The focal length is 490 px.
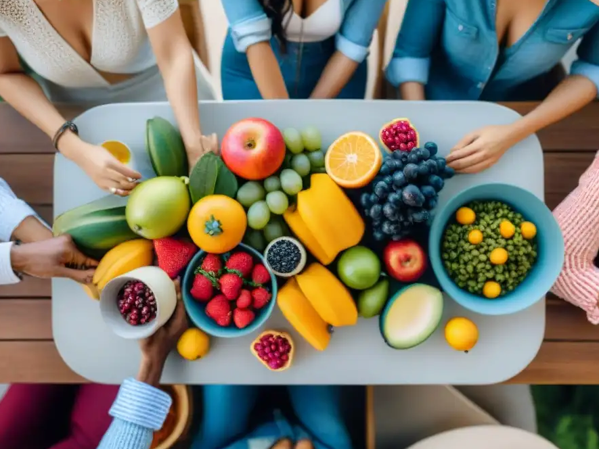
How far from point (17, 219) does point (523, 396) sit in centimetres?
153

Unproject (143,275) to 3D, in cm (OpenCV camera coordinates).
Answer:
(-27, 9, 85)

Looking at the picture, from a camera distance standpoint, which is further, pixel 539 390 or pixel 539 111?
pixel 539 390

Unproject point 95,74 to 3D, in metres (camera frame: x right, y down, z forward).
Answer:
(-0.49, -0.36, 1.17)

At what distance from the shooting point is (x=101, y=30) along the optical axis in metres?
1.07

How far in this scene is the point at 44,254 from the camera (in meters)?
0.94

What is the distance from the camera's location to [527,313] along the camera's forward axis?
1.02 m

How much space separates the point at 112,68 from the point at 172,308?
642mm

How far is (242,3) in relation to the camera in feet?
3.63

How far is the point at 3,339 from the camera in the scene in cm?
113

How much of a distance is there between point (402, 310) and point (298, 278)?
21 cm

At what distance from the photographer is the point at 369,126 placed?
1.04m

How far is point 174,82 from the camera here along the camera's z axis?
104cm

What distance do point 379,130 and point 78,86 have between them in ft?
2.49

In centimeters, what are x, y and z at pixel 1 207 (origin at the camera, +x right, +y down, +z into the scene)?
(-64, -4, 105)

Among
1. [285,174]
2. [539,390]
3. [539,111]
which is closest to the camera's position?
[285,174]

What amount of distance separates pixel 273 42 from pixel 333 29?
18 centimetres

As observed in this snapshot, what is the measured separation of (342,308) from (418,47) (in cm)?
70

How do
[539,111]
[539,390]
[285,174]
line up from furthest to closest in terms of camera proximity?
[539,390], [539,111], [285,174]

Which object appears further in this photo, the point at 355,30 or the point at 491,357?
the point at 355,30

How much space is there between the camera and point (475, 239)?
2.92 ft

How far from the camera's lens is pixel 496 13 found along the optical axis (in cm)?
112
